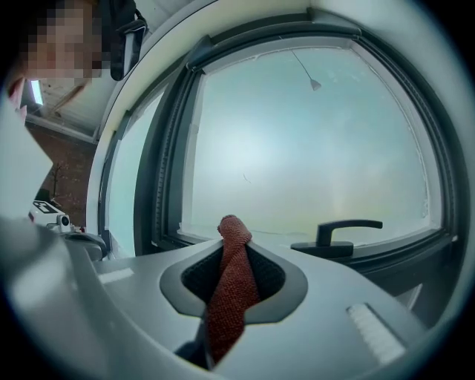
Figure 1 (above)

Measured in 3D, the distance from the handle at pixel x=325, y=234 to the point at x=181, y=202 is 393 mm.
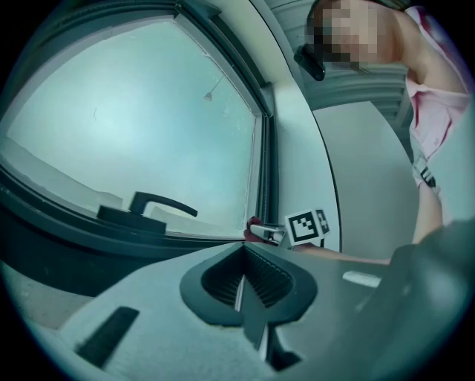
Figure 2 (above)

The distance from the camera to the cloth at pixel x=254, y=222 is 322 mm.
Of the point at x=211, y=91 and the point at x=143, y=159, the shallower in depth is the point at x=143, y=159.
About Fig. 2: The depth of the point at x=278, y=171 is 541 mm.
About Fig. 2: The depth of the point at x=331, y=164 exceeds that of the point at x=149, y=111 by 235 mm.
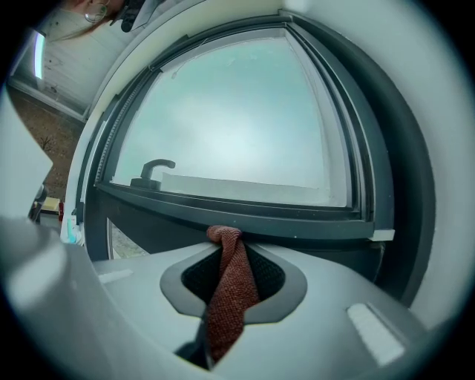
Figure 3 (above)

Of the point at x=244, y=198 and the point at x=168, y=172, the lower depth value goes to the point at x=244, y=198.
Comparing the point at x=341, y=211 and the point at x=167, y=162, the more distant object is the point at x=167, y=162.
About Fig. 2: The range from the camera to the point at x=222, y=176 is 390 mm.
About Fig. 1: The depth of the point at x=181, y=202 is 351 mm.
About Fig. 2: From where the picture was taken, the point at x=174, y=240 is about 173 mm away.
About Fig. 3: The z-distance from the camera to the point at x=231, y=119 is 228 mm.
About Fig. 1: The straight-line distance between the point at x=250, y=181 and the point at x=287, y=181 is 90 mm.
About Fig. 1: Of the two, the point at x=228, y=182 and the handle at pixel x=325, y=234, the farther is the point at x=228, y=182.
